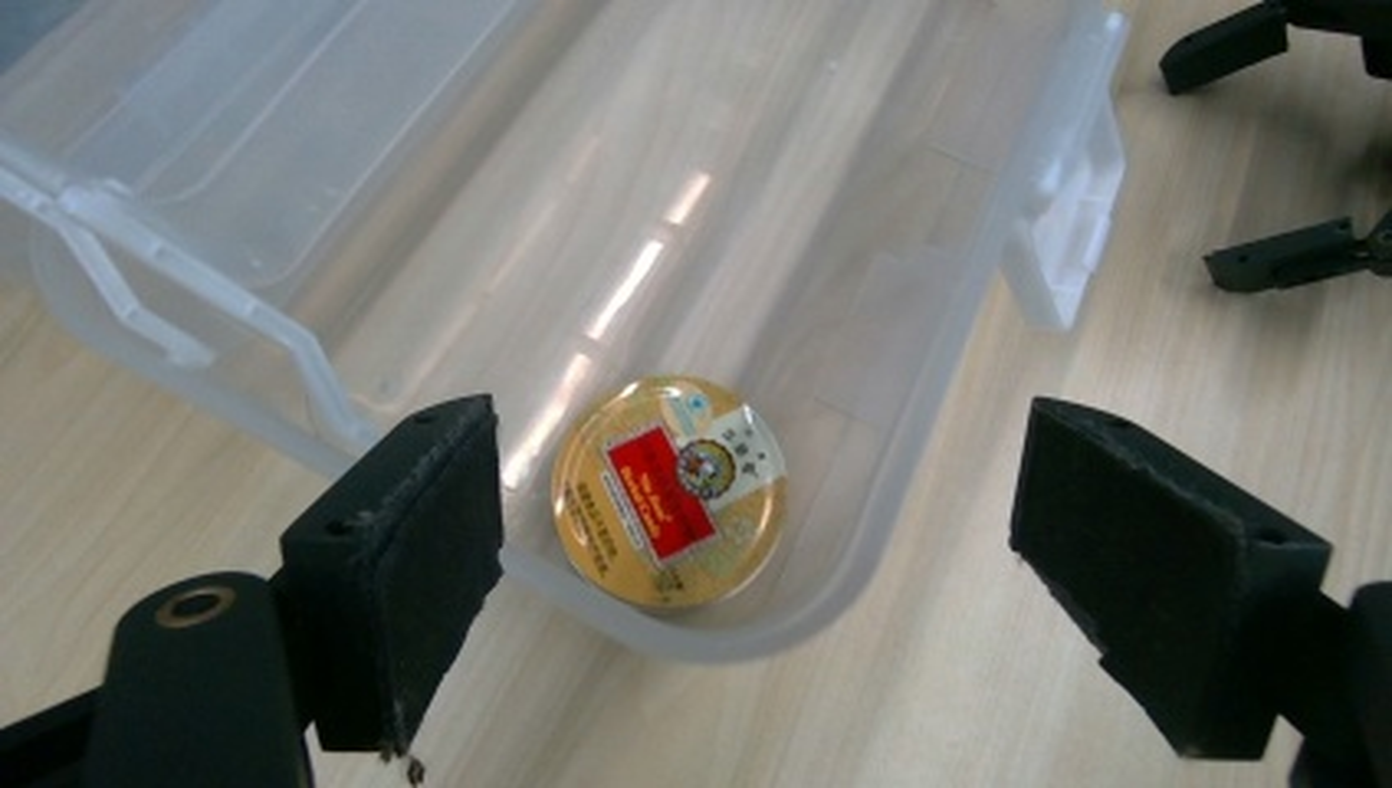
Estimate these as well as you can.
need distance the tin at (x=668, y=490) to the box at (x=920, y=408)
Report lengths in cm.
Answer:
10.0 centimetres
Determine the physical width of the tin at (x=668, y=490). Report lengths in cm.
Answer:
6.9 centimetres
How far away does the tin at (x=668, y=490) sit from the point where this was shot in cm?
Answer:
20.9 centimetres
